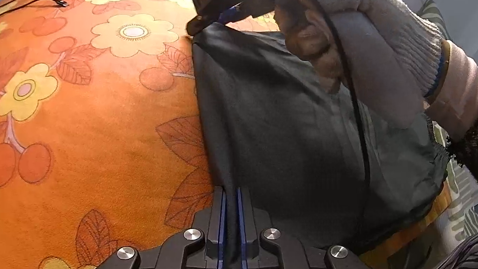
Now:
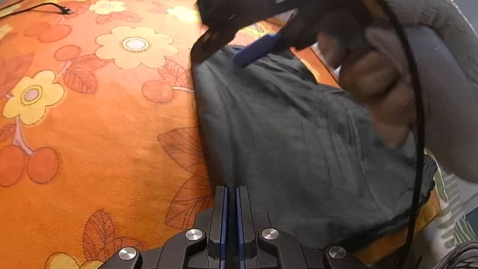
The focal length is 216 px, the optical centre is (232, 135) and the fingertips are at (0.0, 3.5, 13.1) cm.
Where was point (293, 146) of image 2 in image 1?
[304, 135]
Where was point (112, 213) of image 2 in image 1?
[107, 213]
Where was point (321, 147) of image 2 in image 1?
[334, 135]
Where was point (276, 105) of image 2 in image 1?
[285, 91]
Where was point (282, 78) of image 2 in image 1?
[291, 62]
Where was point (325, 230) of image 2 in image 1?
[338, 225]
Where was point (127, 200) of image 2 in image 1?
[123, 198]
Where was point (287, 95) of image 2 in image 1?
[298, 80]
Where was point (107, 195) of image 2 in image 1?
[102, 194]
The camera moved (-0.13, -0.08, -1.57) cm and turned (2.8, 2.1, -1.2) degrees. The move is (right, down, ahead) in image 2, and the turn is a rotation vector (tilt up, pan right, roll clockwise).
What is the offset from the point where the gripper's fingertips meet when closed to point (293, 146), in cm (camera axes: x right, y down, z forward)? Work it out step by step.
In image 1: (304, 135)
Lens distortion: small
Corrected for the turn = (304, 135) rotated by (-2.8, -2.1, 1.2) degrees = (295, 147)
Disparity in x = 295 - 293 = 2 px, too small to triangulate
Estimated depth ≈ 20.5 cm
Right of the camera ≈ 6.0 cm
Down from the camera ≈ 1.1 cm
Offset = (right, down, depth) - fingertips = (6.0, 1.1, 20.5) - (0.0, 3.5, 13.1) = (6.0, -2.4, 7.4) cm
Between the fingers? no
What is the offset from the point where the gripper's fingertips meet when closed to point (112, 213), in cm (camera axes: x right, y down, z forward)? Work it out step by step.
In image 1: (107, 213)
Lens distortion: too large to triangulate
Estimated depth ≈ 11.3 cm
Right of the camera ≈ -7.5 cm
Down from the camera ≈ 4.8 cm
Offset = (right, down, depth) - fingertips = (-7.5, 4.8, 11.3) - (0.0, 3.5, 13.1) = (-7.5, 1.3, -1.8) cm
Between the fingers? no
